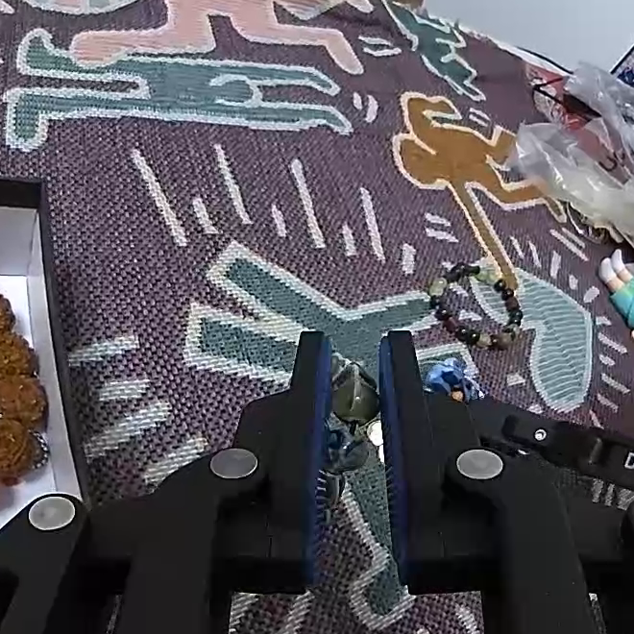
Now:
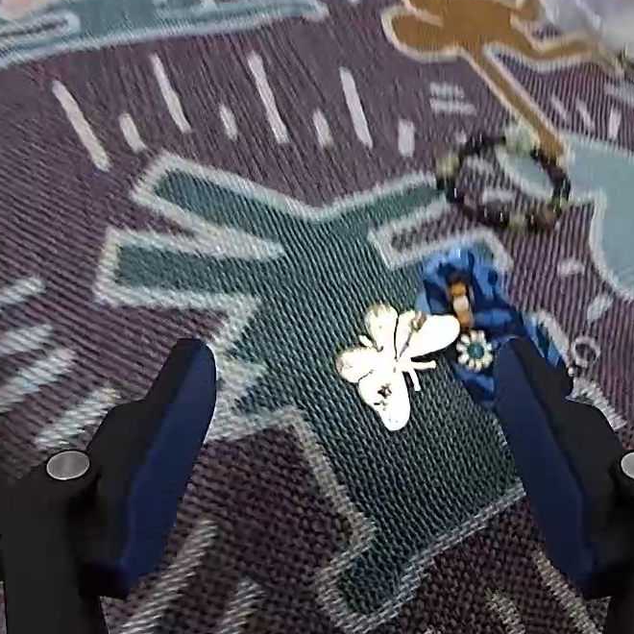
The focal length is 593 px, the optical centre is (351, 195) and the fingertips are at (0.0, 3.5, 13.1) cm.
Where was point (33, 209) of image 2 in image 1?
[124, 271]
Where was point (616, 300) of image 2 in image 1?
[545, 408]
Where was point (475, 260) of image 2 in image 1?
[459, 371]
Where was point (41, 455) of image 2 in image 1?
[148, 488]
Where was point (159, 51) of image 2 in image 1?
[220, 139]
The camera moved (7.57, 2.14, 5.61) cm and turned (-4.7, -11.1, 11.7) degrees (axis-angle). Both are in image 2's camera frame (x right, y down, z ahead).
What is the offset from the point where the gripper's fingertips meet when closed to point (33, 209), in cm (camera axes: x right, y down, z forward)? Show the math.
In image 1: (124, 271)
Lens distortion: too large to triangulate
Depth ≈ 19.7 cm
Right of the camera ≈ -11.8 cm
Down from the camera ≈ 0.5 cm
Offset = (right, down, depth) - fingertips = (-11.8, 0.5, 19.7) - (0.0, 3.5, 13.1) = (-11.8, -3.0, 6.6) cm
Between the fingers? no
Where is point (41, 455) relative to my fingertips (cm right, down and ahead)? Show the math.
In image 1: (148, 488)
Lens distortion: too large to triangulate
Depth ≈ 14.3 cm
Right of the camera ≈ -9.0 cm
Down from the camera ≈ 7.5 cm
Offset = (right, down, depth) - fingertips = (-9.0, 7.5, 14.3) - (0.0, 3.5, 13.1) = (-9.0, 4.0, 1.2) cm
Between the fingers? no
